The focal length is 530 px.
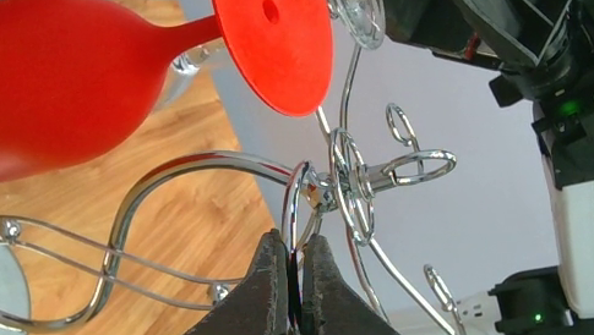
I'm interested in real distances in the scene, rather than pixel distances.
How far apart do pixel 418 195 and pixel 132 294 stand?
0.507 meters

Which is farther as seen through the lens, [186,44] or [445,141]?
[445,141]

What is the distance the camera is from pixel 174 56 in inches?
7.94

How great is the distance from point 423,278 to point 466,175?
0.202 m

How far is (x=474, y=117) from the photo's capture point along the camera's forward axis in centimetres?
82.8

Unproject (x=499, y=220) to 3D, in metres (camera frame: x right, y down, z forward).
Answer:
(0.330, 0.087, 0.860)

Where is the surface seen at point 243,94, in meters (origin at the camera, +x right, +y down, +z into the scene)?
(-0.091, -0.122, 0.898)

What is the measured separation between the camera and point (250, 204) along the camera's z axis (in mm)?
873

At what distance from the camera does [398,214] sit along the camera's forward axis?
907mm

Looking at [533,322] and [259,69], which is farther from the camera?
[533,322]

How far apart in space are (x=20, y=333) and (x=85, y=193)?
171mm

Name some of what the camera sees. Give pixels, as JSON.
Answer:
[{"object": "red wine glass", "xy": [36, 84]}]

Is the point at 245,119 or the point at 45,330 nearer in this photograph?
the point at 45,330

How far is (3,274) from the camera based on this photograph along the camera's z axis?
406 millimetres

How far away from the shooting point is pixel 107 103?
0.658ft

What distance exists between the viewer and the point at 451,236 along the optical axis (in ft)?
2.919

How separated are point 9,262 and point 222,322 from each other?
0.398m

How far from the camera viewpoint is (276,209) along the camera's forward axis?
942mm
